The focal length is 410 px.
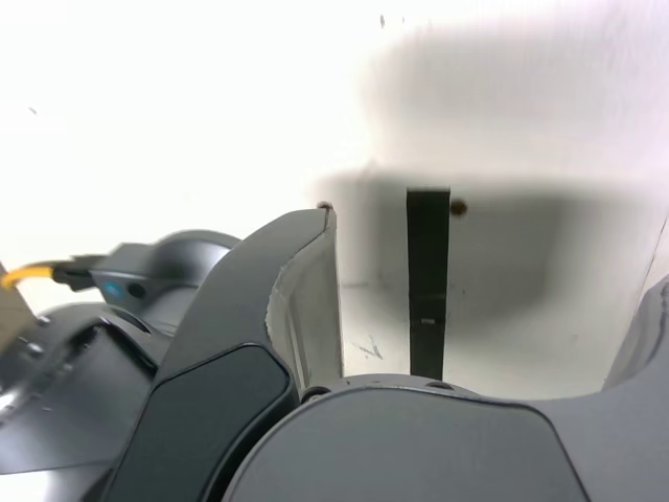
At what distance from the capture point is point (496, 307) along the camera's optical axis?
219 mm

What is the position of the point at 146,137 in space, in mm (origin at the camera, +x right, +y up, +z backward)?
(-93, 57, -204)

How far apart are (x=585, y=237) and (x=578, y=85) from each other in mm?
70

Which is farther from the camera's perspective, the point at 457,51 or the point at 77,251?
the point at 77,251

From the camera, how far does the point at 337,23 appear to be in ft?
0.525

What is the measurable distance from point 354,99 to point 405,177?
0.042 m

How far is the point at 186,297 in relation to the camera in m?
0.215

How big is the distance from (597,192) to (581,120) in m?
0.034

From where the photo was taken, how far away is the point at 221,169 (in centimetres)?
20.6

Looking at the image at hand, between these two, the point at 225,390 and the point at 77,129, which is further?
the point at 77,129

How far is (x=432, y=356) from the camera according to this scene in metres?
0.248

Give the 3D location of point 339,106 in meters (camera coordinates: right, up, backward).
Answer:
(0.003, 0.063, -0.178)

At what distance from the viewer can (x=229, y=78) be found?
18.0 centimetres

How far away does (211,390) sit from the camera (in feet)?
0.221

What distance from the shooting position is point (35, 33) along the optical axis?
0.186m

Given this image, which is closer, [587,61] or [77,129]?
[587,61]

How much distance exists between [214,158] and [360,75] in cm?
8.2

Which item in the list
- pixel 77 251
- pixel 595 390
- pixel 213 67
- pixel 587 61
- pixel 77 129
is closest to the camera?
pixel 587 61

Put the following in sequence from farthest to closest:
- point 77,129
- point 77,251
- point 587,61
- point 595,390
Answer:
point 77,251 → point 595,390 → point 77,129 → point 587,61

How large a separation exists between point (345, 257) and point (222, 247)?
67 millimetres

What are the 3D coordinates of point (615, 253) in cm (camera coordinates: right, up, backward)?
(13.3, -0.1, -18.9)

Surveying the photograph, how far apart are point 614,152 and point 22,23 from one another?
265mm

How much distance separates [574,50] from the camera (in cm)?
15.0
